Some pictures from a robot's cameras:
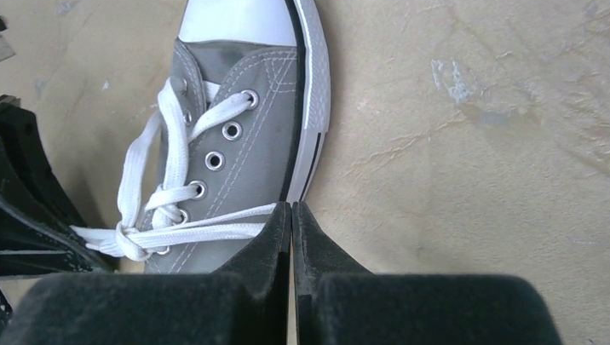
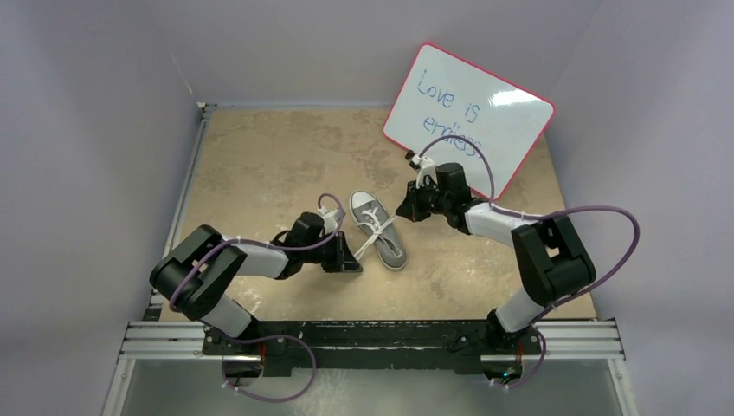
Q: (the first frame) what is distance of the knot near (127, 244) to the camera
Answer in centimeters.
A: 17
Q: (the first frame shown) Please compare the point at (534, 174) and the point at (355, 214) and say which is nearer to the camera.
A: point at (534, 174)
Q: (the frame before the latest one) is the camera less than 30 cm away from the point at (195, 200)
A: yes
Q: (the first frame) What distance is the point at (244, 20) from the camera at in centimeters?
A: 17
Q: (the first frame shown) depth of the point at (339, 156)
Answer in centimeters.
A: 20
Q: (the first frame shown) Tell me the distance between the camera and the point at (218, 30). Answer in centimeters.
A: 18
